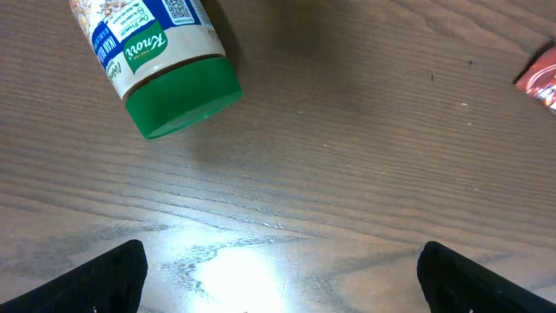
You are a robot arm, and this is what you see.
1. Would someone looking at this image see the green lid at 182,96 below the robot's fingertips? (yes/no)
No.
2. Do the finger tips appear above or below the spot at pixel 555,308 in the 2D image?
Above.
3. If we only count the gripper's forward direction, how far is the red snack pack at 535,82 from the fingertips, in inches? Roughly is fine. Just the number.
7
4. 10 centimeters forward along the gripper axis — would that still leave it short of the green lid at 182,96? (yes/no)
No.
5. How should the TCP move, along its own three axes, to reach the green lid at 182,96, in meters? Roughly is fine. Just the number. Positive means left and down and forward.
[0.05, -0.04, 0.07]
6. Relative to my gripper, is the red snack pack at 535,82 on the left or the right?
right
